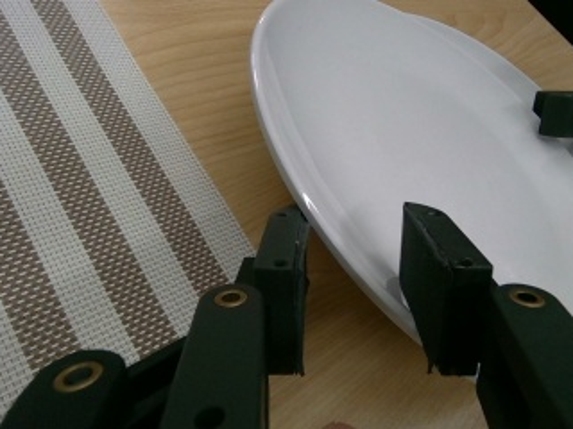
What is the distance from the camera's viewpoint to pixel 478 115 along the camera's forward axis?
0.701 feet

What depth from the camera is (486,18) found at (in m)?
0.363

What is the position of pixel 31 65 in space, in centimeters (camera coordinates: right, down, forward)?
(-9.3, -5.5, 15.0)

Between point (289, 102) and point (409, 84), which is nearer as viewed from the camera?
point (289, 102)

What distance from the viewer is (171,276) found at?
0.421ft

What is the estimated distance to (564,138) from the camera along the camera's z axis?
0.218 metres

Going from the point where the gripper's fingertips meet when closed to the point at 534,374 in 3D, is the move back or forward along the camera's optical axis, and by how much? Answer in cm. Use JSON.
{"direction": "back", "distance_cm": 6.4}

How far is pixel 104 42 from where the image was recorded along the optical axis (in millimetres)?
169

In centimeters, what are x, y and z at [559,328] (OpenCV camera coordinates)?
(4.3, 1.8, 5.7)

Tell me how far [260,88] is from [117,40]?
9.6 cm

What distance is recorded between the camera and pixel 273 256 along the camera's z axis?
0.078 meters

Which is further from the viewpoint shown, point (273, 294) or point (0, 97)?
point (0, 97)

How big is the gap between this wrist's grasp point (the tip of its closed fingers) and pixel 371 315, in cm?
4.9

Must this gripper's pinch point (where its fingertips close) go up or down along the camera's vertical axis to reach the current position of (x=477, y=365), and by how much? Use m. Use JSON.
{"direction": "down", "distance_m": 0.022}

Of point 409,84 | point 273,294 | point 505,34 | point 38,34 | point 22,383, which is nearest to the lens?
point 273,294

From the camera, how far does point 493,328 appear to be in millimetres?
63

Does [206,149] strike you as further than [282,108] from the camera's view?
Yes

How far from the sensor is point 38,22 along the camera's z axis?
0.161 m

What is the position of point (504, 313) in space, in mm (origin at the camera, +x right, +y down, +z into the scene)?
(36, 16, 61)

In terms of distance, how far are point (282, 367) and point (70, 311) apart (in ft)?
0.227

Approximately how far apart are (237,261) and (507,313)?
9.5 centimetres

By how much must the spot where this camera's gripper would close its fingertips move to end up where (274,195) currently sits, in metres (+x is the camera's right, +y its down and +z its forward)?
(-0.024, -0.015, 0.048)

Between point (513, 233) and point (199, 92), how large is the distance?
15.8cm

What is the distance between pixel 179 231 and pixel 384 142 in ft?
0.316

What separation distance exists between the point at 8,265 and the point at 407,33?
0.209m

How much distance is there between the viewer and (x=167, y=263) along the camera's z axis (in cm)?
13.0

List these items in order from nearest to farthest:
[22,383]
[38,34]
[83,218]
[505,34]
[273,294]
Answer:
[273,294] < [22,383] < [83,218] < [38,34] < [505,34]
